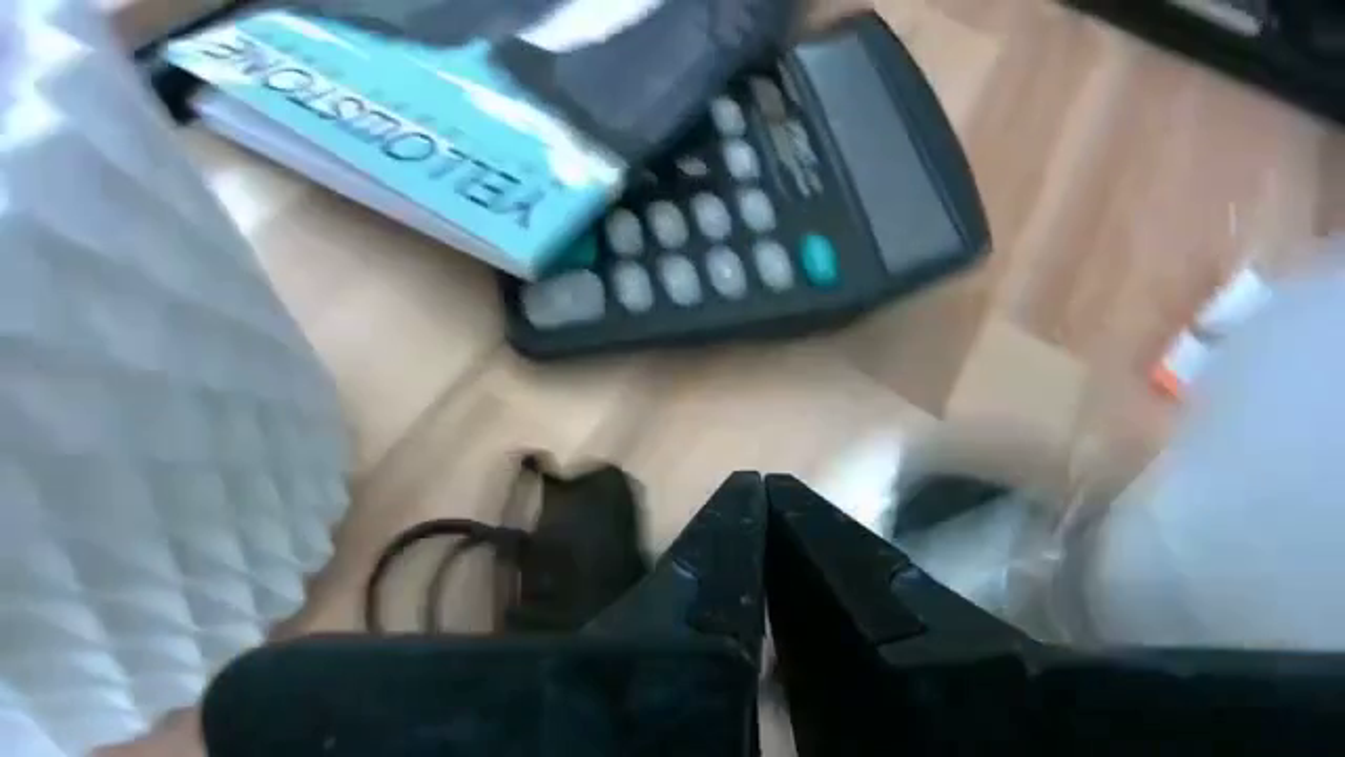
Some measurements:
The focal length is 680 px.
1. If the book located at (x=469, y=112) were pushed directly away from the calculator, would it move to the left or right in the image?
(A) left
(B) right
A
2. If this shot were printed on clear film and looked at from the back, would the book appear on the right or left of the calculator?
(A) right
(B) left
A
